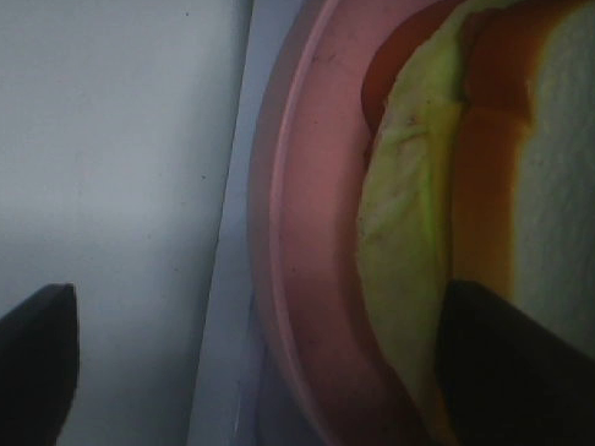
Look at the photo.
need to line the fingers up with the round pink plate located at (316, 205), which way, left or right?
Answer: right
